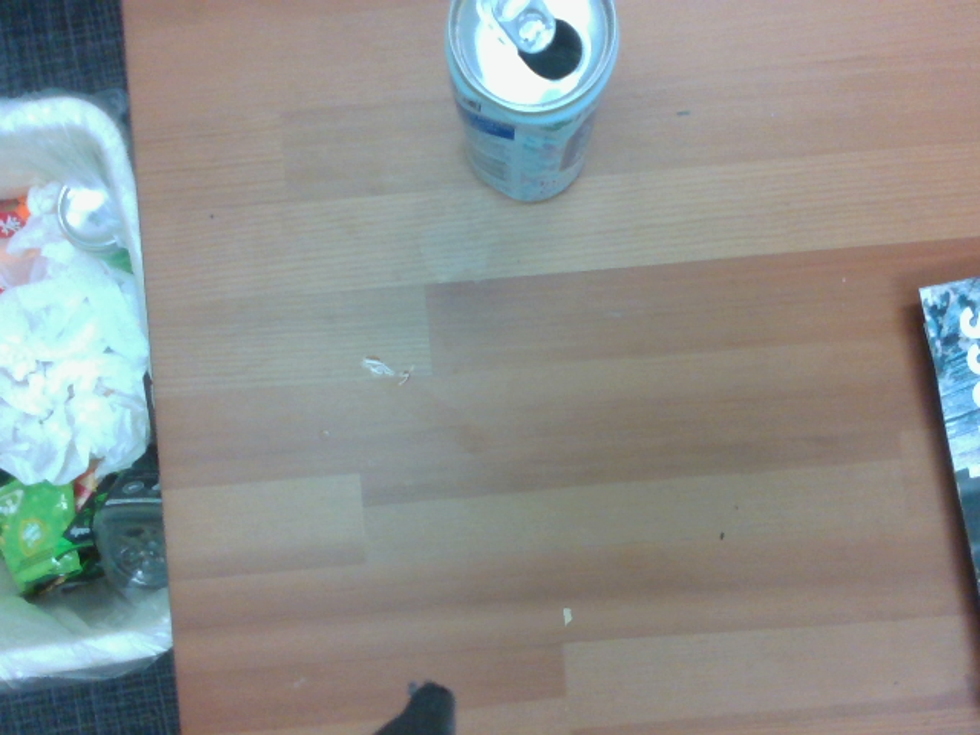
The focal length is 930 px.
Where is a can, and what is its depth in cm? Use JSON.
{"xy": [532, 62], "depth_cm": 29.9}
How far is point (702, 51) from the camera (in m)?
0.43
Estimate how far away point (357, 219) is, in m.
0.43
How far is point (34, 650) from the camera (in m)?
0.60
